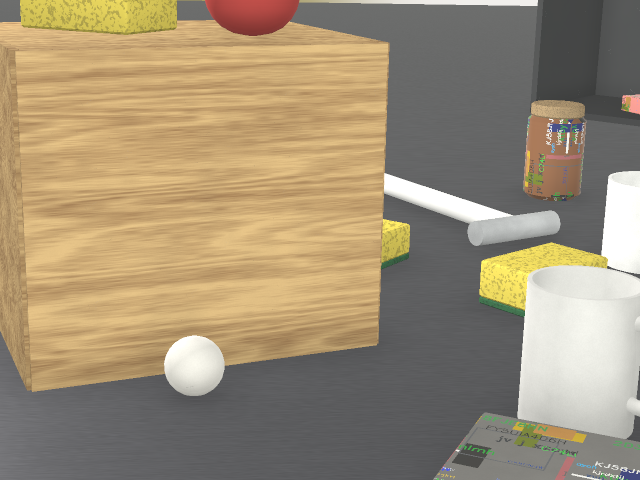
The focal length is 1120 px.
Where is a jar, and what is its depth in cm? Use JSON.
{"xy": [554, 150], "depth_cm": 140.0}
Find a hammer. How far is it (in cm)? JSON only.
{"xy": [468, 212], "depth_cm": 128.1}
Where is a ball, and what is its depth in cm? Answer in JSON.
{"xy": [194, 365], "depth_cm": 77.9}
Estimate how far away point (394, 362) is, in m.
0.873
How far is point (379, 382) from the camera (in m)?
0.833
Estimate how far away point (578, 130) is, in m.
1.400
